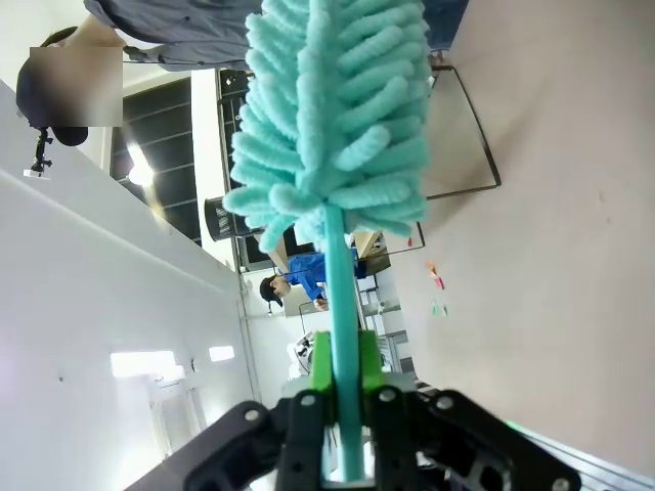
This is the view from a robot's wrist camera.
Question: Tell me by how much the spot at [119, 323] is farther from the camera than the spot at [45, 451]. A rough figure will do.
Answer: 1.2 meters

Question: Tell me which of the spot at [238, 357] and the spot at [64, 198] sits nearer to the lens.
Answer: the spot at [64, 198]

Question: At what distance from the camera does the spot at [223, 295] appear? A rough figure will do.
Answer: 5.8 meters

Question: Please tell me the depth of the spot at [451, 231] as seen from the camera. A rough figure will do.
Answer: 0.7 meters

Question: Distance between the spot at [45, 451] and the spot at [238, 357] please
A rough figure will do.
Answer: 4.4 meters

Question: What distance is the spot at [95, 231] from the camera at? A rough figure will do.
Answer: 2.4 meters

